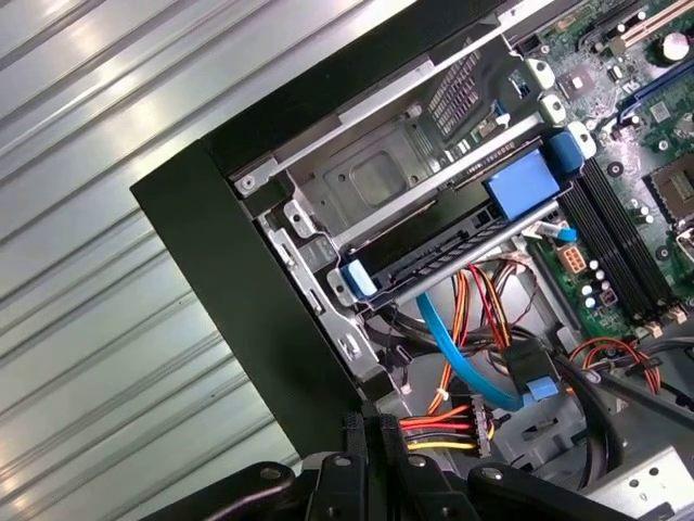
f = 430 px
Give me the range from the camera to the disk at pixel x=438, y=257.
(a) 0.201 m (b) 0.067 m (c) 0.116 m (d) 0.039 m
(a) 0.201 m

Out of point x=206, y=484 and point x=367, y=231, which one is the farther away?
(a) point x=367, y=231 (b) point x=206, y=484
(b) point x=206, y=484

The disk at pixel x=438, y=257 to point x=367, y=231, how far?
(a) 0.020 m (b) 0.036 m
(b) 0.036 m

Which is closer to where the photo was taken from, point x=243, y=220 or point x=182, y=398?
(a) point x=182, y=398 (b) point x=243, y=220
(b) point x=243, y=220

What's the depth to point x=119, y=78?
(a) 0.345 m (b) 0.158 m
(a) 0.345 m

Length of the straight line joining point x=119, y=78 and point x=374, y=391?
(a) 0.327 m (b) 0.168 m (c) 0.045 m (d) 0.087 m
(a) 0.327 m

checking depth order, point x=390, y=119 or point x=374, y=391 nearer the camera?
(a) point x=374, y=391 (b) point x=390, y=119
(a) point x=374, y=391

